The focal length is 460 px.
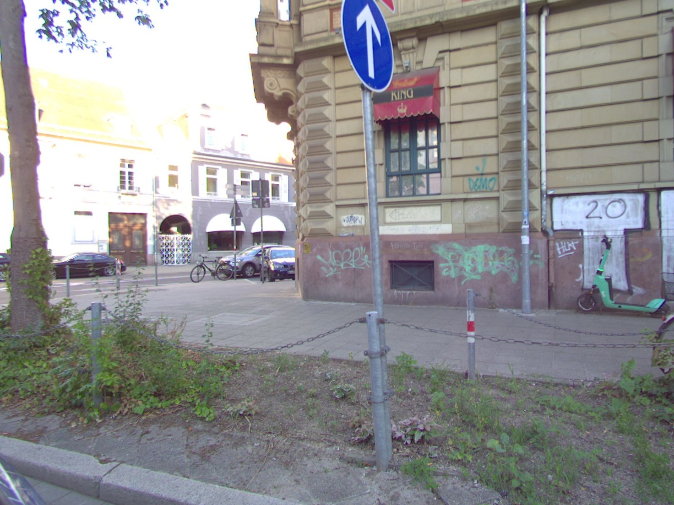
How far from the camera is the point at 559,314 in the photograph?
7.02 m

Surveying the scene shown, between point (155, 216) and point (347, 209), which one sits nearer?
point (347, 209)

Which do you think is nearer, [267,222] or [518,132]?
[518,132]

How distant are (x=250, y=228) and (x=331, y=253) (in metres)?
30.3

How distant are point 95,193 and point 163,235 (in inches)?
306

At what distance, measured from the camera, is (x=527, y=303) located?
7.18 m

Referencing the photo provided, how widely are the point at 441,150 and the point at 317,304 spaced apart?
3708 millimetres

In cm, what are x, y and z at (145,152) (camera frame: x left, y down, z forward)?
(1346, -690, 3305)

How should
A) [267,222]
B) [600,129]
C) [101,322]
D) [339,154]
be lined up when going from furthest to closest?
[267,222], [339,154], [101,322], [600,129]

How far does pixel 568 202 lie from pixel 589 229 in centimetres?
53

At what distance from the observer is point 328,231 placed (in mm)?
9200

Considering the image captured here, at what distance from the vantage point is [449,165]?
322 inches

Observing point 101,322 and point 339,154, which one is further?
point 339,154

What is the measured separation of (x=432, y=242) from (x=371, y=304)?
1675 mm

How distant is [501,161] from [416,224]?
6.12 feet

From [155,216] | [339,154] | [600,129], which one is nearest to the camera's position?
[600,129]

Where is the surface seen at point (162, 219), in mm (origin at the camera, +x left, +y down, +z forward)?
(12566, -2318, 33866)

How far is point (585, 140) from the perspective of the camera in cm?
723

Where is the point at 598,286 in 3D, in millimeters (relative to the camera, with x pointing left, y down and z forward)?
(-4040, 513, 6834)

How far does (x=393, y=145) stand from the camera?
29.0ft

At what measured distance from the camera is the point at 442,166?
834 centimetres

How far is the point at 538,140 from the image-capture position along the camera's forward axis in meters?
7.43

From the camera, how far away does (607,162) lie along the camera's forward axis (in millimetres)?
7096
